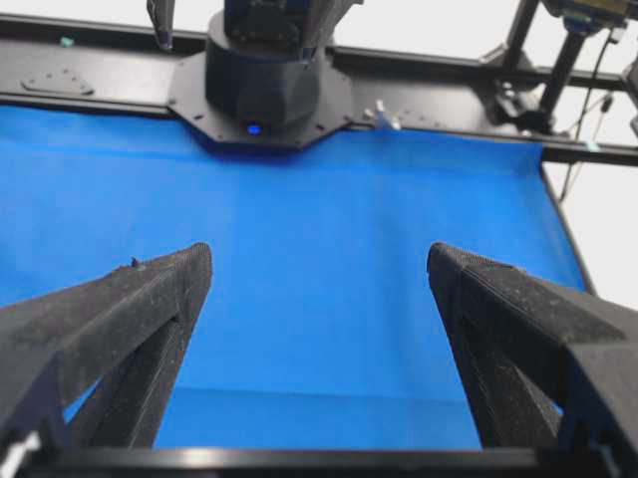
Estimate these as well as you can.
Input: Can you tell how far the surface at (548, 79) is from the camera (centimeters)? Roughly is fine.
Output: About 77 centimeters.
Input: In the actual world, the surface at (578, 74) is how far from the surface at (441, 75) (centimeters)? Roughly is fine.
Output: Straight line: 19 centimeters.
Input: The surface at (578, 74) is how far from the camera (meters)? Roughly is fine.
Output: It's 0.84 meters away.
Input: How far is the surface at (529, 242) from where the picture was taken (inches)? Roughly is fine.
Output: About 24 inches.
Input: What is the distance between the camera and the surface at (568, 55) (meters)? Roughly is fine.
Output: The surface at (568, 55) sits about 0.73 meters away.
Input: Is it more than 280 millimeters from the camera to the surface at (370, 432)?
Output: yes
